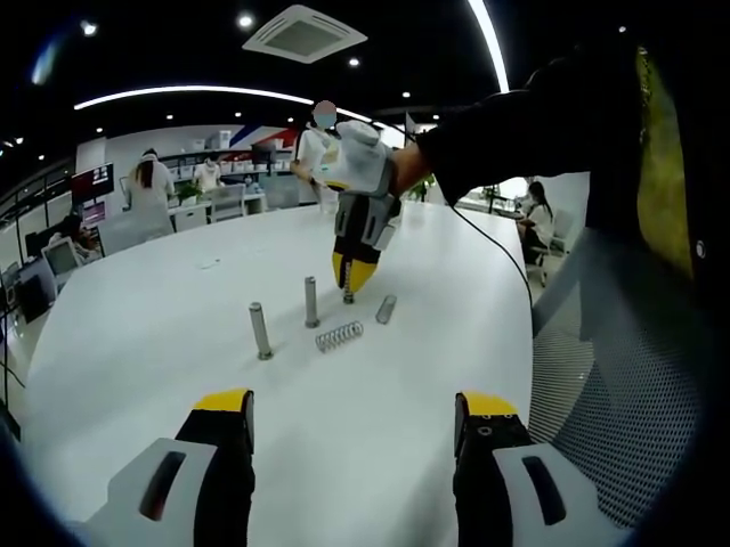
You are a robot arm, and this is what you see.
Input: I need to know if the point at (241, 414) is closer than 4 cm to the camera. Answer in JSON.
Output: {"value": false}
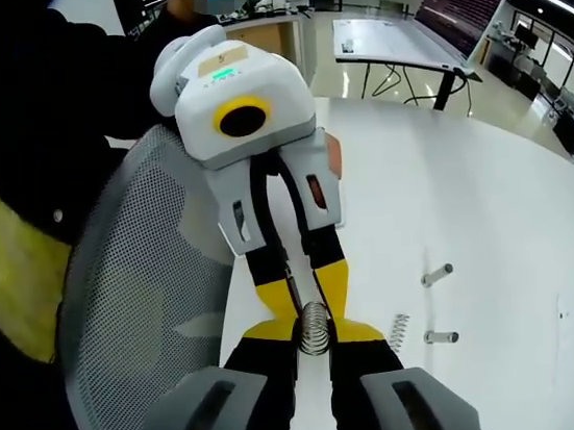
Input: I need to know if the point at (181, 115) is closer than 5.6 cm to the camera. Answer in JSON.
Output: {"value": false}
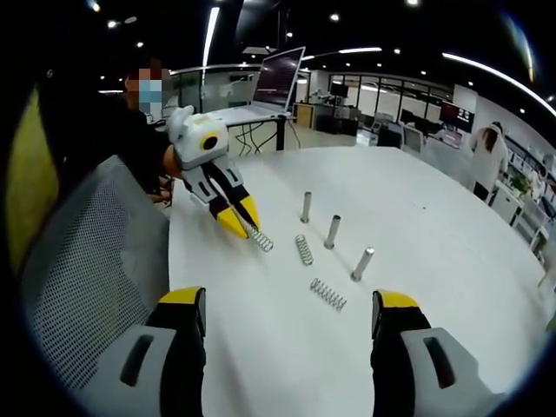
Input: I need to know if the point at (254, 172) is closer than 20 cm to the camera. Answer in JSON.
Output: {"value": false}
